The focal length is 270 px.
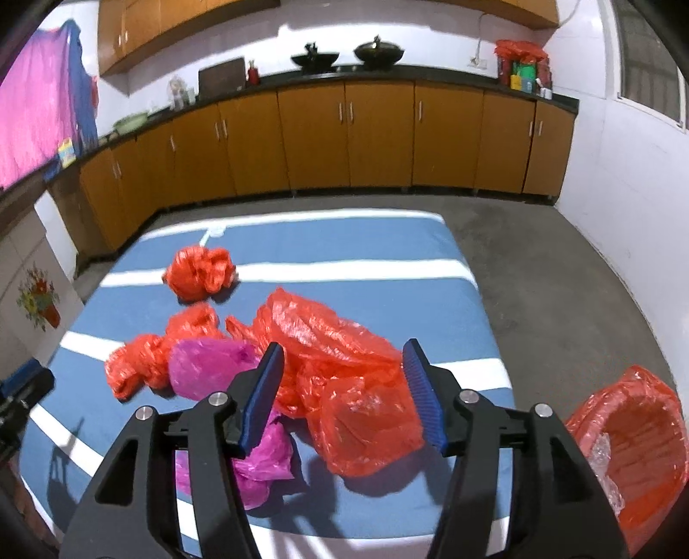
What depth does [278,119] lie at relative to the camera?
1.262 m

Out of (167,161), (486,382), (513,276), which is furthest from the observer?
(167,161)

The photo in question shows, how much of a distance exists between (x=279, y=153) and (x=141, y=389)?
4.919ft

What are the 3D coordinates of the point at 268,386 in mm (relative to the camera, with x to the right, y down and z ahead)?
(-28, 39, 88)

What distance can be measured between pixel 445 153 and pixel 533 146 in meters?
0.627

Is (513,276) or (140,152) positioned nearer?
(513,276)

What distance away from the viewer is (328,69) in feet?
4.157

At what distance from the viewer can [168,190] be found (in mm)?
1536

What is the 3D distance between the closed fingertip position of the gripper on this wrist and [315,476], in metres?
0.092

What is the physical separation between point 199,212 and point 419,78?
64.48 inches

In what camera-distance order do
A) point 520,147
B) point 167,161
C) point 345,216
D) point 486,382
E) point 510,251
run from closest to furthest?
point 486,382, point 345,216, point 510,251, point 520,147, point 167,161

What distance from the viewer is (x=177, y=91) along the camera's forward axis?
52.07 inches

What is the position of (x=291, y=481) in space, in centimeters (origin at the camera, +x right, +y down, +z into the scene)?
(-3.4, 13.0, 13.2)

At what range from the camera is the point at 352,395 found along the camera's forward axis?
105 mm

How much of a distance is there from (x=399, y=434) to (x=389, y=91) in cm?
149.9

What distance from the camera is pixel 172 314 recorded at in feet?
0.820

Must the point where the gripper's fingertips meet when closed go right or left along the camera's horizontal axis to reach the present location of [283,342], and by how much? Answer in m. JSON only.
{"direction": "left", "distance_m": 0.031}

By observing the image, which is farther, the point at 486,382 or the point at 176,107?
the point at 176,107

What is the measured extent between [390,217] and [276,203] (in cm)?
137.5

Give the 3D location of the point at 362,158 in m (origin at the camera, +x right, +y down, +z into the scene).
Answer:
(0.102, -0.697, 1.409)

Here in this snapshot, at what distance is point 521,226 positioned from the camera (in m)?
1.252

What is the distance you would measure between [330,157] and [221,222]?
118.8 cm

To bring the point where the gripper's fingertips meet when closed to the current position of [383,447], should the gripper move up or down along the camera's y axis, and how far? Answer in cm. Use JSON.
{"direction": "down", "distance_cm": 4.2}

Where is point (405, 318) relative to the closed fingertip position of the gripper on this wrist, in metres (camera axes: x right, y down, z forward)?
(0.053, -0.002, 0.102)

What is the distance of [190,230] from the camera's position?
39.3 cm

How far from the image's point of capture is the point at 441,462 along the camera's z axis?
0.134 m

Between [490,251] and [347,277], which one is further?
[490,251]
